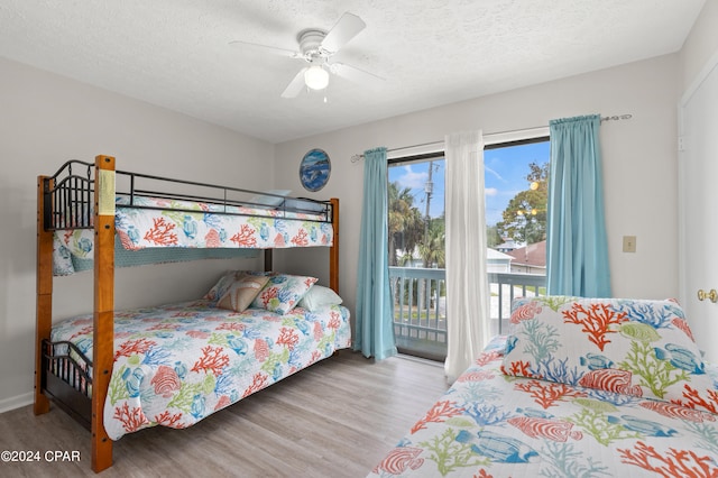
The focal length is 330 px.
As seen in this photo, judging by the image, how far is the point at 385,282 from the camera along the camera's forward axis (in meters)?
3.31

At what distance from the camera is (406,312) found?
3.67 metres

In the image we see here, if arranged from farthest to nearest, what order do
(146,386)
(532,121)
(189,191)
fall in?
1. (189,191)
2. (532,121)
3. (146,386)

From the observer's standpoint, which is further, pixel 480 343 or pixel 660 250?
pixel 480 343

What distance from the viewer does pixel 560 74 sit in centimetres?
246

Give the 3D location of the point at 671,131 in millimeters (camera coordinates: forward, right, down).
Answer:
(2158, 2036, -698)

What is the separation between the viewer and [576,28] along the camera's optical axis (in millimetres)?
1932

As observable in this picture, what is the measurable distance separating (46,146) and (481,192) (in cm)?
339

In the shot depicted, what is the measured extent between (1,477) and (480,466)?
2.33 m

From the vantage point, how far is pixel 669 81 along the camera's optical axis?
7.14ft

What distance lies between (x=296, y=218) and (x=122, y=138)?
1627 millimetres

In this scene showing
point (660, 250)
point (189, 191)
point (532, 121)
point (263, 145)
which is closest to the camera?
point (660, 250)

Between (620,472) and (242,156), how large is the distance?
13.0 ft

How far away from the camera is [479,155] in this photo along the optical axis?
2803mm

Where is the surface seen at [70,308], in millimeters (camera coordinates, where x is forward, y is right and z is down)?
(2580, -2250, 537)

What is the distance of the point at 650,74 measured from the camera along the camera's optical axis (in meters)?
2.23

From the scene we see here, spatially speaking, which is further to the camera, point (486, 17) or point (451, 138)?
point (451, 138)

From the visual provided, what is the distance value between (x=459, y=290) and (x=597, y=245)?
1.06m

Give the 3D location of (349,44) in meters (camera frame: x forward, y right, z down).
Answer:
(2.11, -0.06, -1.24)

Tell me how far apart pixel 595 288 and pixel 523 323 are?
124cm

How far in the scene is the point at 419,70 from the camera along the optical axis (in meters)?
2.41

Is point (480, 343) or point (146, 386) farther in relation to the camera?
point (480, 343)

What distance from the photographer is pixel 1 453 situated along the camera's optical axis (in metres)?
1.83
